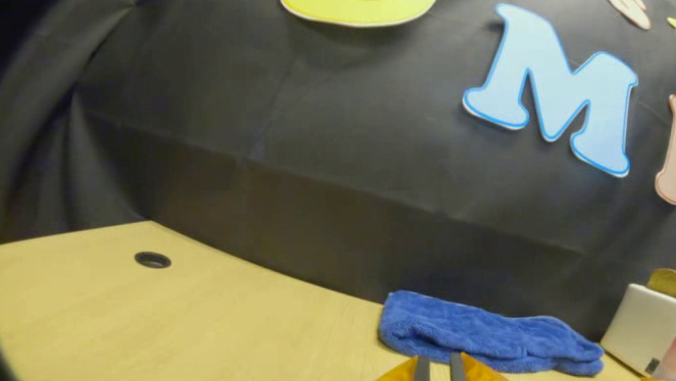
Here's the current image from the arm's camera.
Ranking point (466, 312) and point (374, 83) by distance from the camera, which comes out farther? -> Point (374, 83)
Tell me how far into the scene point (276, 154) sits, measured from the camera. Measure in cm. -> 53.6cm
Find the distance between point (396, 98) and the camera. Measure in cm. -> 51.5cm
I'd like the distance from the camera to point (613, 90). Measure in cm. -> 45.0cm
what is distance of point (370, 95) to the camera
Measure in cm. -> 52.0cm
From the viewpoint of this shot, is point (447, 11) under 20cm away? -> Nope
